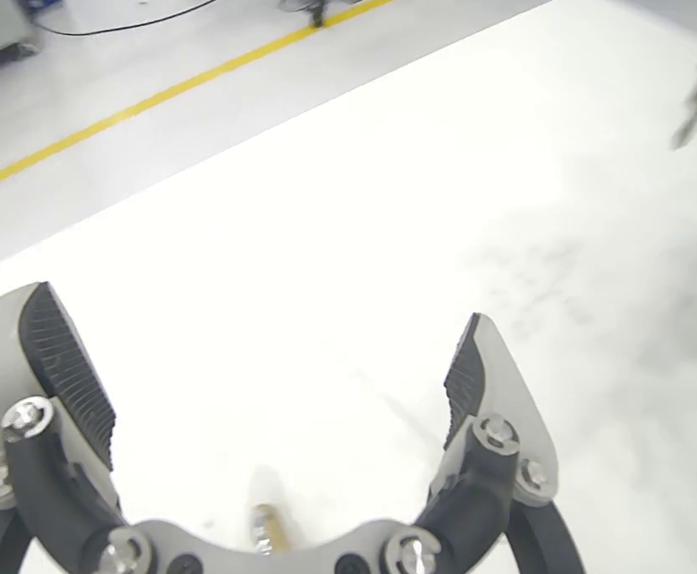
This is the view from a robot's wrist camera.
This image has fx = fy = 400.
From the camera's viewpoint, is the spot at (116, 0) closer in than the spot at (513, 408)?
nope
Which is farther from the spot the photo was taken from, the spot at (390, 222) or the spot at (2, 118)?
the spot at (2, 118)
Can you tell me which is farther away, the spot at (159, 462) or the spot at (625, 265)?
the spot at (625, 265)
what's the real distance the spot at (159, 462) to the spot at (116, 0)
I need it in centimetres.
333.0 centimeters
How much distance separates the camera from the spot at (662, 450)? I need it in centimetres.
28.5 centimeters
